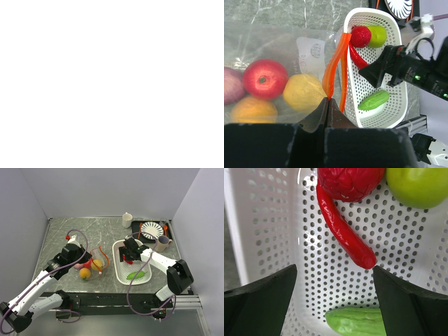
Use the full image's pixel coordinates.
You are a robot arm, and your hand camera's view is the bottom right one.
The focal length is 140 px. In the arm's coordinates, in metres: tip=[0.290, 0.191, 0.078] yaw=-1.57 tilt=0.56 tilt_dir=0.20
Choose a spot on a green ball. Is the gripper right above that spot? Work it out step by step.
Green ball: pixel (418, 185)
Spot straight below the gripper: (340, 250)
Gap right in the picture ≈ 0.073 m
Gap up in the picture ≈ 0.081 m
Picture right, in the arm's axes = (cos(yaw), sin(yaw)) = (cos(-1.57), sin(-1.57)) = (0.001, -1.000)
Picture up, in the arm's axes = (-sin(yaw), cos(yaw)) = (1.000, 0.001)
Move = gap right × picture right + gap up × picture up = 0.073 × (0.001, -1.000) + 0.081 × (1.000, 0.001) = (0.081, -0.073) m
Target = tip + move = (0.290, 0.191) + (0.081, -0.073) = (0.371, 0.118) m
Length of the move = √(0.081² + (-0.073)²) = 0.109 m
Lined up (within 0.02 m)? 0.109 ≥ 0.02, so no
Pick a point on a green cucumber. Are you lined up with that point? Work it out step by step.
Green cucumber: pixel (355, 322)
Spot straight below the gripper: (340, 250)
Gap right in the picture ≈ 0.026 m
Gap up in the picture ≈ -0.099 m
Picture right, in the arm's axes = (cos(yaw), sin(yaw)) = (cos(-1.57), sin(-1.57)) = (0.001, -1.000)
Picture up, in the arm's axes = (-sin(yaw), cos(yaw)) = (1.000, 0.001)
Move = gap right × picture right + gap up × picture up = 0.026 × (0.001, -1.000) + (-0.099) × (1.000, 0.001) = (-0.099, -0.026) m
Target = tip + move = (0.290, 0.191) + (-0.099, -0.026) = (0.191, 0.165) m
Length of the move = √((-0.099)² + (-0.026)²) = 0.102 m
Lined up (within 0.02 m)? 0.102 ≥ 0.02, so no
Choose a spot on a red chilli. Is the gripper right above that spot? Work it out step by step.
Red chilli: pixel (343, 234)
Spot straight below the gripper: (340, 250)
Gap right in the picture ≈ 0.006 m
Gap up in the picture ≈ 0.031 m
Picture right, in the arm's axes = (cos(yaw), sin(yaw)) = (cos(-1.57), sin(-1.57)) = (0.001, -1.000)
Picture up, in the arm's axes = (-sin(yaw), cos(yaw)) = (1.000, 0.001)
Move = gap right × picture right + gap up × picture up = 0.006 × (0.001, -1.000) + 0.031 × (1.000, 0.001) = (0.031, -0.006) m
Target = tip + move = (0.290, 0.191) + (0.031, -0.006) = (0.321, 0.185) m
Length of the move = √(0.031² + (-0.006)²) = 0.032 m
Lined up (within 0.02 m)? 0.032 ≥ 0.02, so no
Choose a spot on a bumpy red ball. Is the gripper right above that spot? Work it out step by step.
Bumpy red ball: pixel (348, 182)
Spot straight below the gripper: (340, 250)
Gap right in the picture ≈ 0.014 m
Gap up in the picture ≈ 0.084 m
Picture right, in the arm's axes = (cos(yaw), sin(yaw)) = (cos(-1.57), sin(-1.57)) = (0.001, -1.000)
Picture up, in the arm's axes = (-sin(yaw), cos(yaw)) = (1.000, 0.001)
Move = gap right × picture right + gap up × picture up = 0.014 × (0.001, -1.000) + 0.084 × (1.000, 0.001) = (0.084, -0.014) m
Target = tip + move = (0.290, 0.191) + (0.084, -0.014) = (0.374, 0.177) m
Length of the move = √(0.084² + (-0.014)²) = 0.085 m
Lined up (within 0.02 m)? 0.085 ≥ 0.02, so no
